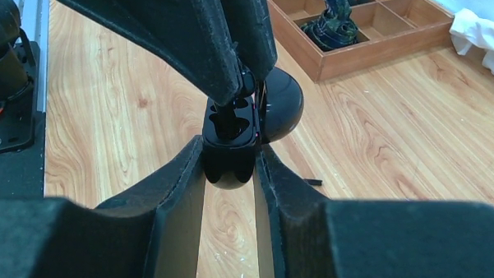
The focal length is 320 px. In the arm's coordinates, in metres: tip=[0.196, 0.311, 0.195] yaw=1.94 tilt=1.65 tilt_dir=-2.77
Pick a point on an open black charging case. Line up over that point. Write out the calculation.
Open black charging case: pixel (229, 131)
Where the gripper would land: (230, 144)
Error right in the picture ≈ -0.001 m
Error up in the picture ≈ -0.016 m (measured in the arm's xy plane; from this camera angle, the point appears above the landing spot)
Picture right, in the arm's axes = (cos(yaw), sin(yaw)) = (cos(1.94), sin(1.94)) = (-0.361, 0.933)
Picture up, in the arm's axes = (-sin(yaw), cos(yaw)) = (-0.933, -0.361)
Move = error right * picture right + error up * picture up = -0.001 * (-0.361, 0.933) + (-0.016) * (-0.933, -0.361) = (0.015, 0.005) m
Target = tip + move = (0.196, 0.311) + (0.015, 0.005) = (0.211, 0.316) m
Distance to move = sqrt(0.015^2 + 0.005^2) = 0.016 m
Lined up to begin with (within 0.02 m)? 0.016 < 0.02, so yes
